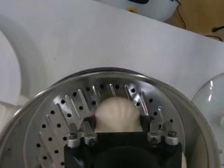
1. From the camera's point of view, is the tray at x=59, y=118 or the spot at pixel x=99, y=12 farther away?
The spot at pixel x=99, y=12 is further away.
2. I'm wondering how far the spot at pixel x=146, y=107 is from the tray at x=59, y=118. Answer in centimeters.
roughly 15.1 cm
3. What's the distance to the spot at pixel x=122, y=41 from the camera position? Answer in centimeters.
Its depth is about 37.7 cm.
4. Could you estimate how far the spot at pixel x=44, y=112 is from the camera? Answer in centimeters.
Roughly 24.0 cm.
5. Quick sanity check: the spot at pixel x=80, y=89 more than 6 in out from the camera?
yep
